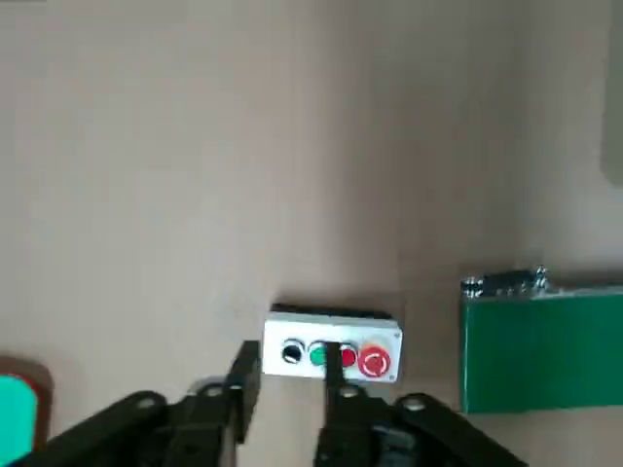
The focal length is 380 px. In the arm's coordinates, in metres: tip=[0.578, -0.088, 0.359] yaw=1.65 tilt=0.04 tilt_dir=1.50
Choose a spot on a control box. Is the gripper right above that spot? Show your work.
Control box: at (297, 331)
Where the gripper would land: (301, 241)
Gap right in the picture: about -0.006 m
Gap up in the picture: about -0.103 m
Picture right, in the arm's axes = (cos(yaw), sin(yaw)) = (cos(1.65), sin(1.65)) = (-0.079, 0.997)
Picture up, in the arm's axes = (-sin(yaw), cos(yaw)) = (-0.997, -0.079)
Move = gap right * picture right + gap up * picture up = -0.006 * (-0.079, 0.997) + (-0.103) * (-0.997, -0.079) = (0.103, 0.002) m
Goal = tip + move = (0.578, -0.088) + (0.103, 0.002) = (0.681, -0.086) m
Length of the move = sqrt(0.103^2 + 0.002^2) = 0.103 m
Lined up (within 0.02 m)? 0.103 >= 0.02, so no
